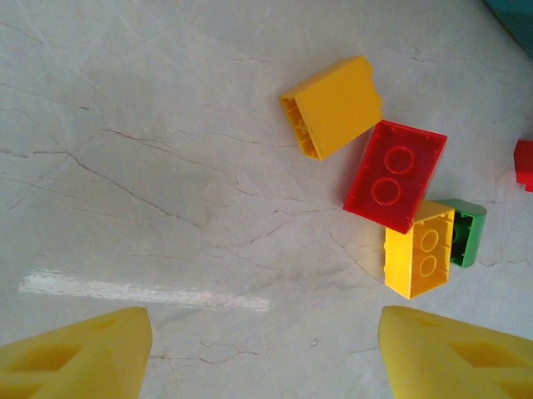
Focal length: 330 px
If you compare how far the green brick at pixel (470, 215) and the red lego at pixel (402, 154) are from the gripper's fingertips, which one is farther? the green brick
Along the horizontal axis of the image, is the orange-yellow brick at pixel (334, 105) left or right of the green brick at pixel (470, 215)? left
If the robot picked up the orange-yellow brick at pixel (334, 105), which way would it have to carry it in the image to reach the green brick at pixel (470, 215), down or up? down
